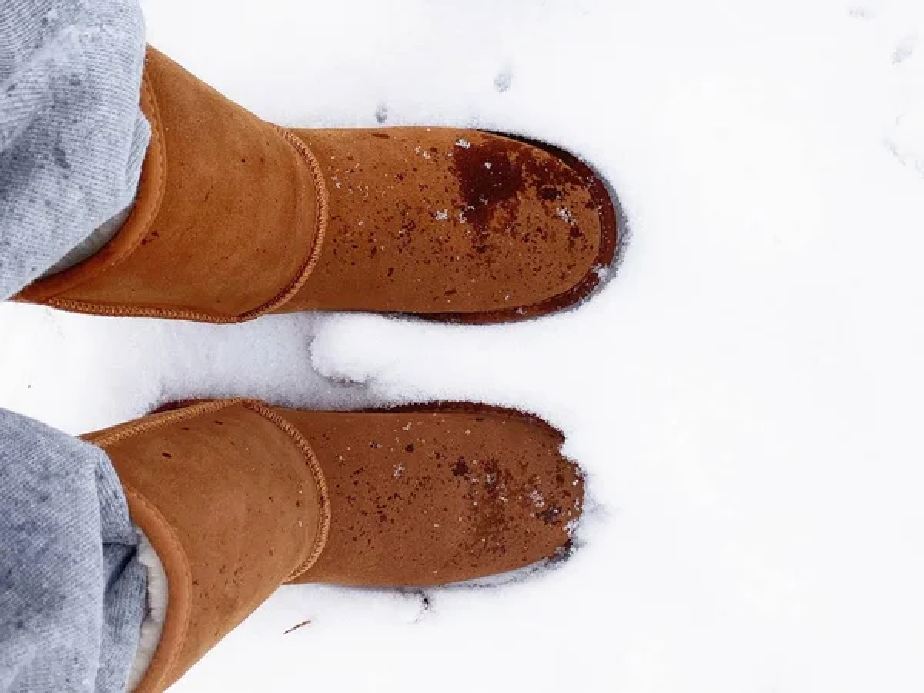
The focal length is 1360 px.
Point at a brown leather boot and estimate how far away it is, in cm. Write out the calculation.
Position in the image: (338, 220)
Endpoints: (33, 285), (615, 225)
Apparent span = √((615 − 33)² + (285 − 225)²) = 585 px
Physical span ≈ 30.0 cm
Distance = focal length × physical span / apparent span = 1360 × 30.0 / 585 = 69.7 cm
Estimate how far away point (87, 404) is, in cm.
80.6
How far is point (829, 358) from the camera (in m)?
0.78
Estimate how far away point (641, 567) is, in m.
0.78
